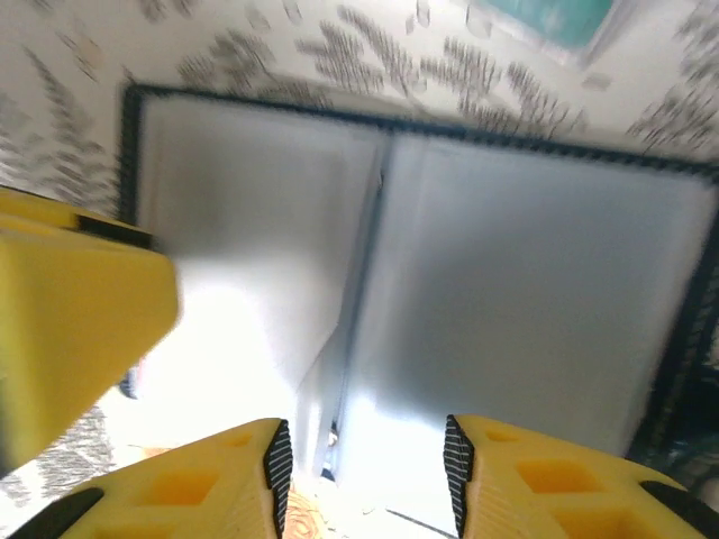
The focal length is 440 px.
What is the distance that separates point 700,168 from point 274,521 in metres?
0.111

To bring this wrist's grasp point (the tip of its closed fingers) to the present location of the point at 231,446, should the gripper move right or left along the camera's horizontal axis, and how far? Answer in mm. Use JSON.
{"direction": "left", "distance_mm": 24}

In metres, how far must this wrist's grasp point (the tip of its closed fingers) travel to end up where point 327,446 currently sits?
0.041

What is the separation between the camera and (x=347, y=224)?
0.117m

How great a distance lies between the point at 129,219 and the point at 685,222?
0.153 metres

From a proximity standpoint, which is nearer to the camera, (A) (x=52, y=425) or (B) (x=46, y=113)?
(A) (x=52, y=425)

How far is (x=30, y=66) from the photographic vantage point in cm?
14.6

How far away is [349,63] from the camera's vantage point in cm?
11.0

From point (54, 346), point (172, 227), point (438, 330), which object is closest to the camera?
point (54, 346)

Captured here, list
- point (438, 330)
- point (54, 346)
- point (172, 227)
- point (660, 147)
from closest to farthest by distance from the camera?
point (54, 346)
point (660, 147)
point (438, 330)
point (172, 227)

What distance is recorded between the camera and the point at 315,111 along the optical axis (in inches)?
4.53

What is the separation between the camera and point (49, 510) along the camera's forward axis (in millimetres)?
59

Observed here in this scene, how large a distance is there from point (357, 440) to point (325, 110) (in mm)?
92

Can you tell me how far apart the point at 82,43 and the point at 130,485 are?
0.451 feet

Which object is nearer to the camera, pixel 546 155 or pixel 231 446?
pixel 231 446

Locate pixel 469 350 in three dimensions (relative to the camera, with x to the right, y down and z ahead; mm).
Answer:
(27, 21, 112)

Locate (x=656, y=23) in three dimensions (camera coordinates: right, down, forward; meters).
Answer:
(0.059, -0.050, 0.088)

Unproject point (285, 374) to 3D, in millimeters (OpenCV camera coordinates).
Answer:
(-23, 32, 132)

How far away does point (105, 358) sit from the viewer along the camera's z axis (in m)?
0.075

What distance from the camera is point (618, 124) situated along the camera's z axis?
9.3 centimetres

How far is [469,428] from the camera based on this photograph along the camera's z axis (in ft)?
0.271

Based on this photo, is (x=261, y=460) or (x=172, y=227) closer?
(x=261, y=460)

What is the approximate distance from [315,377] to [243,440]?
0.050 m

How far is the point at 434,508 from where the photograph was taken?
4.85 inches

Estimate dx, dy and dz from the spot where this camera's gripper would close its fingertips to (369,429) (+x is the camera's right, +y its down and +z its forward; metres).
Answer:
(0.001, 0.010, 0.032)

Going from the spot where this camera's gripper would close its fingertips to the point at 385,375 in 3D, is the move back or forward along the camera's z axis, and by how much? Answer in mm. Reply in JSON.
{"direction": "forward", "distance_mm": 27}
